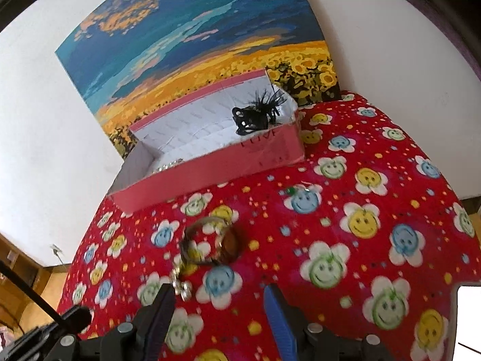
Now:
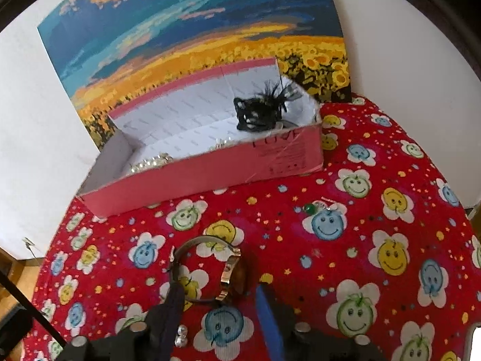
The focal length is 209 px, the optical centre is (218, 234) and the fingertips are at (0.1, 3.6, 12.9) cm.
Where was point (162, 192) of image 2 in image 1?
[177, 188]
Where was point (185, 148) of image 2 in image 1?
[196, 153]
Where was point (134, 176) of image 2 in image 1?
[153, 177]
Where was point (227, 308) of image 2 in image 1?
[222, 267]
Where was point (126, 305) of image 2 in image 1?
[147, 275]
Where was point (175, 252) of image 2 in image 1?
[186, 232]
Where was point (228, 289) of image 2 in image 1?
[221, 250]
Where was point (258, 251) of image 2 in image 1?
[248, 225]
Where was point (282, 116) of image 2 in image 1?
[276, 120]
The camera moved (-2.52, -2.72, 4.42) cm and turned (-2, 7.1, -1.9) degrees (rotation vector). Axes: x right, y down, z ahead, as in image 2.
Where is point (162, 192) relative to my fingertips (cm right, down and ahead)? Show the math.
In image 1: (177, 188)
Lens distortion: small
With the camera's turn undone = (177, 188) rotated by (2, -7.1, 1.9) degrees = (151, 177)
Disparity in y = 177 - 192 = -15 px
Pixels from centre = 177 - 234 = -57 px
Depth = (focal length * move down - pixels from centre * move ahead) / disparity = (209 * (-2.72) - (-57) * 4.42) / (-15) = (-568.48 - (-251.94)) / (-15) = -316.54 / (-15) = 21.1 cm
Right of the camera ≈ -5.9 cm
Down from the camera ≈ -4.5 cm
Offset = (right, down, depth) - fingertips = (-5.9, -4.5, 21.1) - (0.1, 3.6, 12.9) = (-6.0, -8.1, 8.2) cm
If I closed now, would that point be between the fingertips? no
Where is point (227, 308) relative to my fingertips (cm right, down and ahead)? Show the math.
In image 1: (222, 267)
Lens distortion: small
With the camera's turn undone = (222, 267) rotated by (2, -7.1, 1.9) degrees = (195, 259)
Disparity in y = 259 - 308 = -49 px
Pixels from centre = 259 - 234 = 25 px
Depth = (focal length * move down - pixels from centre * move ahead) / disparity = (209 * (-2.72) - 25 * 4.42) / (-49) = (-568.48 - 110.5) / (-49) = -678.98 / (-49) = 13.9 cm
Right of the camera ≈ 0.6 cm
Down from the camera ≈ 5.1 cm
Offset = (right, down, depth) - fingertips = (0.6, 5.1, 13.9) - (0.1, 3.6, 12.9) = (0.5, 1.5, 1.0) cm
If I closed now, would that point be between the fingertips? maybe
